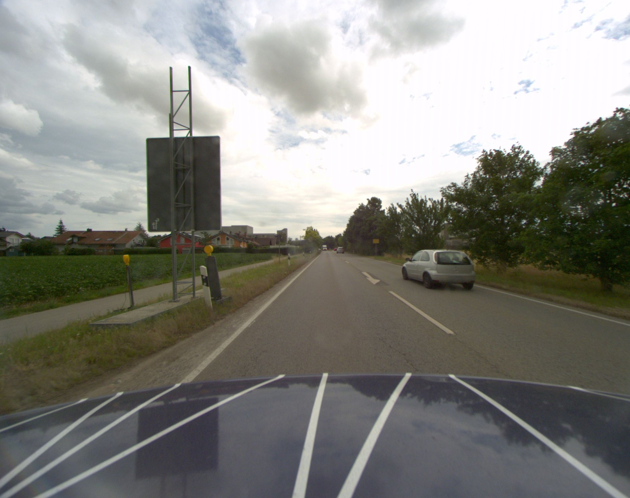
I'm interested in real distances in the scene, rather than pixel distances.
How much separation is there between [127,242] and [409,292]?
76.0m

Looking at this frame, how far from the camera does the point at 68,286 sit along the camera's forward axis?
976 centimetres

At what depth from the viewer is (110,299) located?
9.86 meters

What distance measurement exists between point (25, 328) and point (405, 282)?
12.1 meters

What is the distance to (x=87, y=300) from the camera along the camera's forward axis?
9.18m

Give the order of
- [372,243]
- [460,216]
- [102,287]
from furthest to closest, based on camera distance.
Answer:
[372,243]
[460,216]
[102,287]

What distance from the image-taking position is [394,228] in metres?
30.9

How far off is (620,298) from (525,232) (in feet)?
14.8

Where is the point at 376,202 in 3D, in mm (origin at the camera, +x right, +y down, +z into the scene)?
(12038, -8896, 46959)

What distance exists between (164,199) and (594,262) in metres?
12.8

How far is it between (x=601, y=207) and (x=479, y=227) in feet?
14.6

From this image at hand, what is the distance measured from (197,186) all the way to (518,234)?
13.3 metres

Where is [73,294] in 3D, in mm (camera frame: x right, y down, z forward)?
(-8919, 1702, 9574)

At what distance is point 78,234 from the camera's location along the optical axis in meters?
65.0

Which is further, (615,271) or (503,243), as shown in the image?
(503,243)

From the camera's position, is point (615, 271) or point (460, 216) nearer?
point (615, 271)

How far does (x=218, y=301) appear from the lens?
248 inches

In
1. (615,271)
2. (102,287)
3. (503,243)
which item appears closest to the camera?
(615,271)

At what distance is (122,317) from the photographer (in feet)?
19.7

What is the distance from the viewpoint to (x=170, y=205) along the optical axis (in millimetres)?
6128

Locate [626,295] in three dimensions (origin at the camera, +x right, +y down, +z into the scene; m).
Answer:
(10.21, 1.54, 7.52)

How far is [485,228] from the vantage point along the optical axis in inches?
455
